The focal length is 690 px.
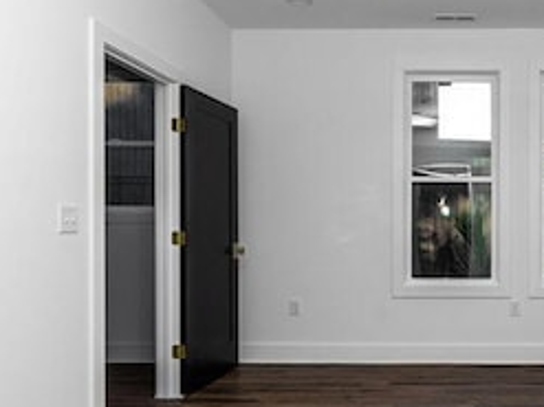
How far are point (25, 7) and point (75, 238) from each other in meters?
0.97

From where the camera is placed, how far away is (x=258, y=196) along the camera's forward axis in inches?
218

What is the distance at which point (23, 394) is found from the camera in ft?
9.71

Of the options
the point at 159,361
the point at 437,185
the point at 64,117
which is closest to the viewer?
the point at 64,117

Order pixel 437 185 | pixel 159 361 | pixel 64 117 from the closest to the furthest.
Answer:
pixel 64 117 < pixel 159 361 < pixel 437 185

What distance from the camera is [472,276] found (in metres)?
5.19

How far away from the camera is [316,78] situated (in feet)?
17.8

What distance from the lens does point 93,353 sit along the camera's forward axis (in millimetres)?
3439

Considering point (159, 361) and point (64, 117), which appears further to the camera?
point (159, 361)

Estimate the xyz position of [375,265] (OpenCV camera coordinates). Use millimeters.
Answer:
(808, 476, 5273)

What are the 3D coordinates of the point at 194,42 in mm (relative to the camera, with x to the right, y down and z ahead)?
(-461, -1053, 4822)

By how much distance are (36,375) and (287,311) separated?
103 inches

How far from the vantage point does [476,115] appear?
5228 mm

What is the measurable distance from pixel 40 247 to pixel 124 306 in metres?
2.71

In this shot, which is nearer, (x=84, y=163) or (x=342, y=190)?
(x=84, y=163)

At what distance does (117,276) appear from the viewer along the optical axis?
5.74 metres

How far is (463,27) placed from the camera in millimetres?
5082

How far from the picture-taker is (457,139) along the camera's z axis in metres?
5.26

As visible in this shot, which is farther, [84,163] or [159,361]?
[159,361]

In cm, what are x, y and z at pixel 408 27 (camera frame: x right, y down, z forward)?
(104, -134, 518)

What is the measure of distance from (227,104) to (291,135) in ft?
1.71

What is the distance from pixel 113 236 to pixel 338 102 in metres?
2.01

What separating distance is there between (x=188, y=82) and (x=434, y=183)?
1.97 m
